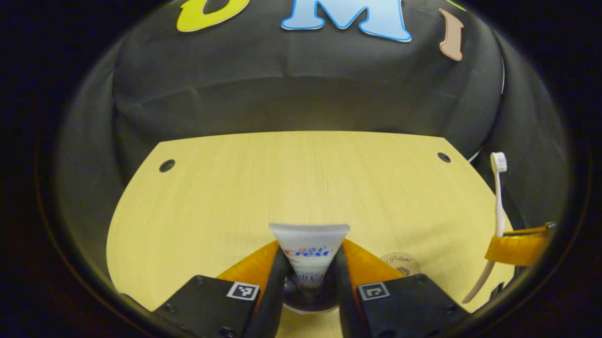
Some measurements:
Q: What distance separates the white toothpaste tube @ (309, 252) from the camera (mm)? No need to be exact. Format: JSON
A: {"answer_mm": 94}
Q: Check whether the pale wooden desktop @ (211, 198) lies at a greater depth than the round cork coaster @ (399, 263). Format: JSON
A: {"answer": true}
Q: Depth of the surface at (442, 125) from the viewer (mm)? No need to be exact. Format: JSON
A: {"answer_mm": 558}
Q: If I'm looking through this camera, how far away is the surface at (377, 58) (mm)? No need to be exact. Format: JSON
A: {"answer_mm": 389}
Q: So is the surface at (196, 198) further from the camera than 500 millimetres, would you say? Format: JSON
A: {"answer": false}
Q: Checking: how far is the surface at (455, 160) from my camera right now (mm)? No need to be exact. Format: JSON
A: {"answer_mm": 483}
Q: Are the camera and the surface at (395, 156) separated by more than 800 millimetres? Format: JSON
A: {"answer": false}
